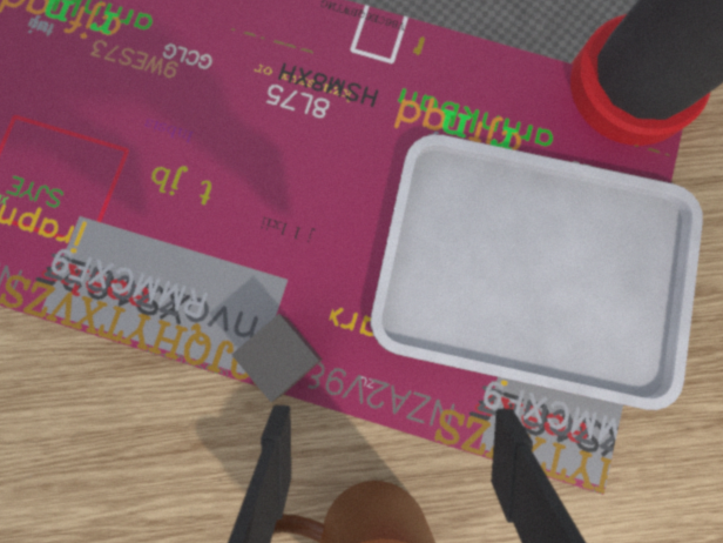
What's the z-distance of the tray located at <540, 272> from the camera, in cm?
33.6
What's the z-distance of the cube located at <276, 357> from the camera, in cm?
29.2
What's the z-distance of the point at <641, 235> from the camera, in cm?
34.0
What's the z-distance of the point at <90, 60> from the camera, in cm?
36.0
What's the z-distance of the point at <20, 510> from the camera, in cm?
31.3
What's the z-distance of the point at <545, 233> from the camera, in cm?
34.0
